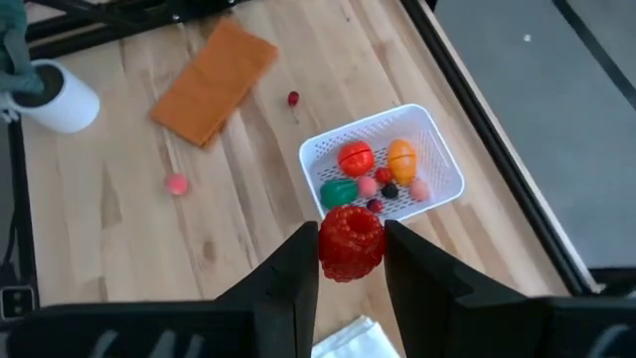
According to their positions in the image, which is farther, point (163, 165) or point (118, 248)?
point (163, 165)

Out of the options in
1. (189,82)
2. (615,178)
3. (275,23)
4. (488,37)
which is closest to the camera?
(189,82)

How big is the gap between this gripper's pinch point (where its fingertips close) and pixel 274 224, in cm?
40.0

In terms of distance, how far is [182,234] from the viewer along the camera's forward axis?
492mm

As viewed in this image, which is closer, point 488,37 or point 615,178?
point 615,178

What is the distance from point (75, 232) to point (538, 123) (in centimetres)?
177.5

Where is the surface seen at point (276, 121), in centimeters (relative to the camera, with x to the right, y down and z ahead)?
(-8.1, -9.9, 54.8)

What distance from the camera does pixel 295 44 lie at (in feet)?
1.956

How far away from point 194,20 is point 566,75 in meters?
1.782

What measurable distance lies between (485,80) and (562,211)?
0.705m

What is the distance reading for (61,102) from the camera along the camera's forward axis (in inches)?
19.24

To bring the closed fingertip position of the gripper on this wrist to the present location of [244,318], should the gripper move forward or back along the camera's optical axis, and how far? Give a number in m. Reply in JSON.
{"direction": "back", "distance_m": 0.074}

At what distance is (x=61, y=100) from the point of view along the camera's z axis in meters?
0.488

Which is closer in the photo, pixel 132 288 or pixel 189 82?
pixel 132 288

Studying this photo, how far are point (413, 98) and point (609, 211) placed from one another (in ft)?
4.626

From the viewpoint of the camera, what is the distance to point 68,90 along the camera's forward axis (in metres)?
0.492

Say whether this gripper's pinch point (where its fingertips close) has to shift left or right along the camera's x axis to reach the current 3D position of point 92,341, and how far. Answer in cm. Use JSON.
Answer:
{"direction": "left", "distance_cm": 3.7}

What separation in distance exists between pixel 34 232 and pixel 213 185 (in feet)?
0.924

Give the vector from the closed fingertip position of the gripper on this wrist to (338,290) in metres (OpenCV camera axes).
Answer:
(0.009, 0.142, 0.358)

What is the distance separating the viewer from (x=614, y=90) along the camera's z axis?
157.8cm

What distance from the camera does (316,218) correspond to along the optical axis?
1.636 feet

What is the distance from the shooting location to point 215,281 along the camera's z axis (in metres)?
0.471

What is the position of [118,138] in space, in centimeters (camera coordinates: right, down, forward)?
(-34.8, -7.0, 54.1)

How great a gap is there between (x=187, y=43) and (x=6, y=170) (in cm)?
36.6

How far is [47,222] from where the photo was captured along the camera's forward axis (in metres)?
0.499

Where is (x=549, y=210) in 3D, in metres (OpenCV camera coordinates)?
(0.345, 0.046, 0.493)

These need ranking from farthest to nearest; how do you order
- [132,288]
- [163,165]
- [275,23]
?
[275,23], [163,165], [132,288]
